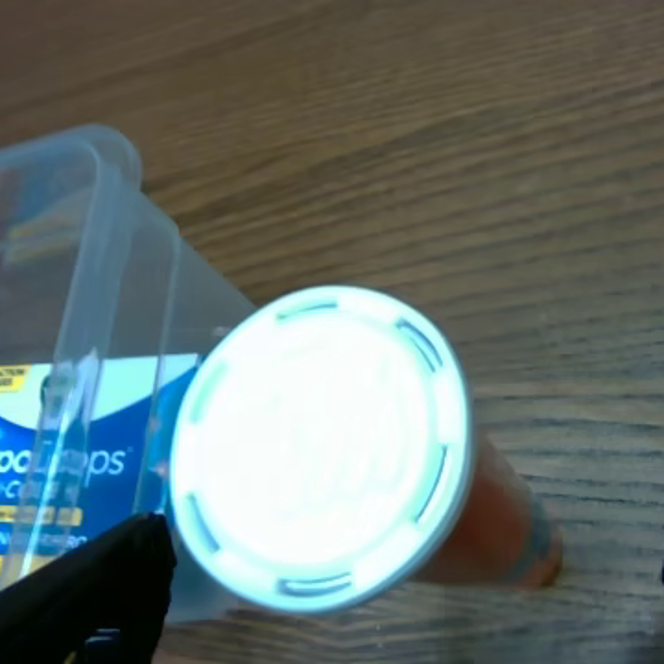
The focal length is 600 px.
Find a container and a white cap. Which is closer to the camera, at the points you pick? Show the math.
Container: at (11, 260), depth ≈ 21.7 cm
White cap: at (323, 467), depth ≈ 6.1 cm
Compare the depths: 6.1 < 21.7
Closer: white cap
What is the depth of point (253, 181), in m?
0.278
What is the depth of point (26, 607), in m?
0.064
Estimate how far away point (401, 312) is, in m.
0.064
